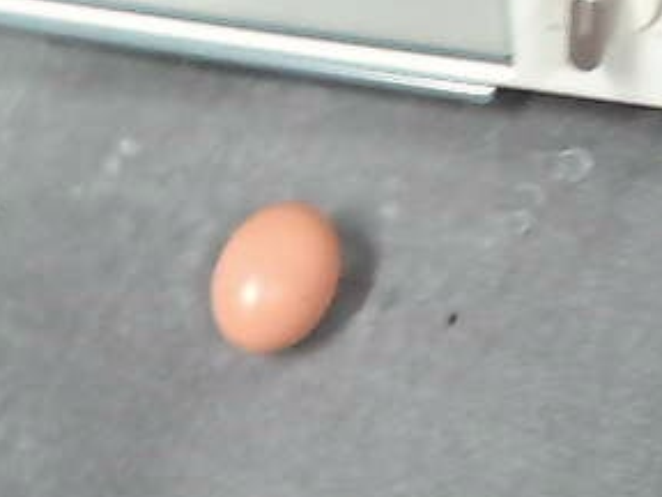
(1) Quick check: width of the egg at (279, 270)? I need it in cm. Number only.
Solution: 4.5
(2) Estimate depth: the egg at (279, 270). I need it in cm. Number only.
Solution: 36.0
